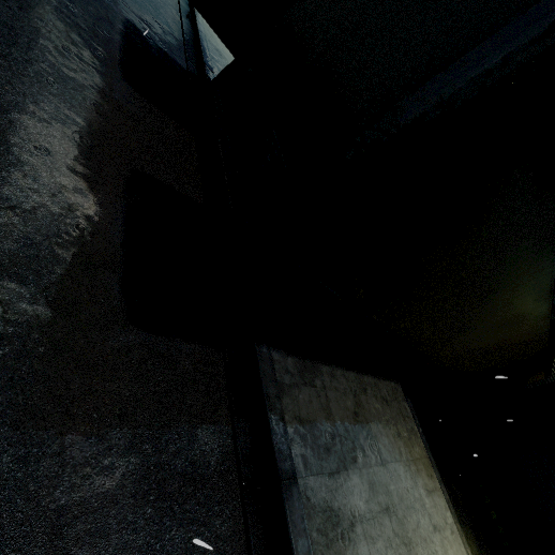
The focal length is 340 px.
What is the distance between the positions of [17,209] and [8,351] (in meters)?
1.56

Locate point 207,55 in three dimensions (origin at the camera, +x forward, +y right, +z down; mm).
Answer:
(10125, -1970, -6260)

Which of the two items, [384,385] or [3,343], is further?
[384,385]

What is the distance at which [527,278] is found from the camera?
501 centimetres

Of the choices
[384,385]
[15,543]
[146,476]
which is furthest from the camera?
[384,385]

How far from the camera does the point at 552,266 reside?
485 centimetres

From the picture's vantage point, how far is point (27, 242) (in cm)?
346

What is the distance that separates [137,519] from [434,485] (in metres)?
6.66

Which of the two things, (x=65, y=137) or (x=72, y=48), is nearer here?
(x=65, y=137)

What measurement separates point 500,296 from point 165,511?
546 cm

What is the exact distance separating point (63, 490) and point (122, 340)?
4.75ft

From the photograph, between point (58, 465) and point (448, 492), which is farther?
point (448, 492)

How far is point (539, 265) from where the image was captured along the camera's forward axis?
4.74m

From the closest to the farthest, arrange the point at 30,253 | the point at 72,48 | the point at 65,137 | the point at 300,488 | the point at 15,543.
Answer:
the point at 15,543 → the point at 30,253 → the point at 300,488 → the point at 65,137 → the point at 72,48

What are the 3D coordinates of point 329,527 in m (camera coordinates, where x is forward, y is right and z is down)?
(4.13, 0.66, 3.15)

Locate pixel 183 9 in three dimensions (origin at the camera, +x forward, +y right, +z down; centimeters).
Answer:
(1144, -296, -848)

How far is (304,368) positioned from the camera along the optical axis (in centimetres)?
560

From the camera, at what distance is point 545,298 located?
5.86 meters

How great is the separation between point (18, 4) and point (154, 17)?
4.85 m

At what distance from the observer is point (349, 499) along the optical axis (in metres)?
4.71

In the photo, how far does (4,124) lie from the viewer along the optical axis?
4010 mm

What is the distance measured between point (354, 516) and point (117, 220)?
16.9 feet

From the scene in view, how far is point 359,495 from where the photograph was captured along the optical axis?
194 inches
